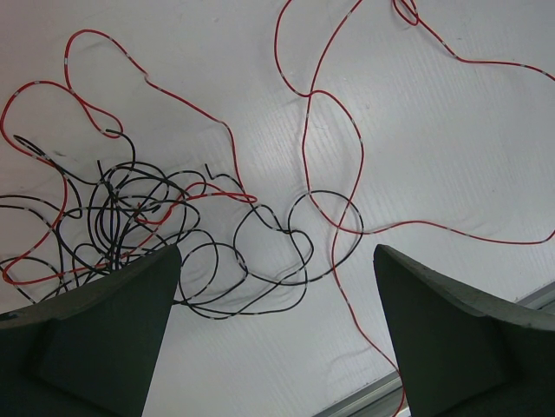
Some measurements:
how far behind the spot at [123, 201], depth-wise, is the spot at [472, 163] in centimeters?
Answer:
Looks like 3.6 cm.
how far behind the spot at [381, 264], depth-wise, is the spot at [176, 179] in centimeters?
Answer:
Looks like 9.2 cm.
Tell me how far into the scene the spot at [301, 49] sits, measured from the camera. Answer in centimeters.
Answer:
It's roughly 23.0 cm from the lens.
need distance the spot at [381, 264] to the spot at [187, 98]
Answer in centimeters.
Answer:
About 16.5 cm.
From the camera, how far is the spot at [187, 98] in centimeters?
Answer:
Depth: 22.5 cm.
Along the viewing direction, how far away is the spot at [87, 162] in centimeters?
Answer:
About 22.2 cm.
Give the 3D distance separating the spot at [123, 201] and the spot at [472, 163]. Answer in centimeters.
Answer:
Best guess: 26.1 cm.
